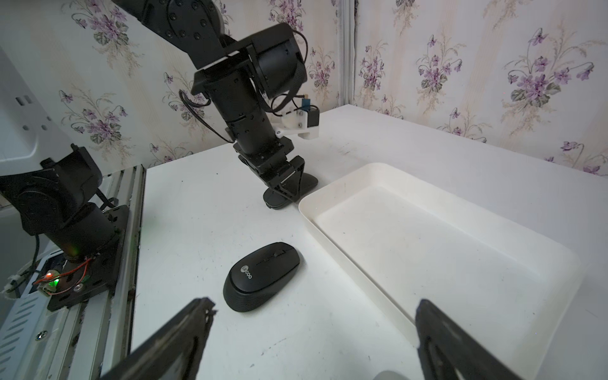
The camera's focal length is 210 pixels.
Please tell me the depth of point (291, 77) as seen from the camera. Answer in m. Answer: 0.274 m
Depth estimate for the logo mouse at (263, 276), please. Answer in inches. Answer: 10.0 in
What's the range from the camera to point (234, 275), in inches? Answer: 10.3 in
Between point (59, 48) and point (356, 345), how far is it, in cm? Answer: 74.7 cm
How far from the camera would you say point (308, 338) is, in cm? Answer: 21.6 cm
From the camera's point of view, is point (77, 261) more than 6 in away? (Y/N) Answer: Y
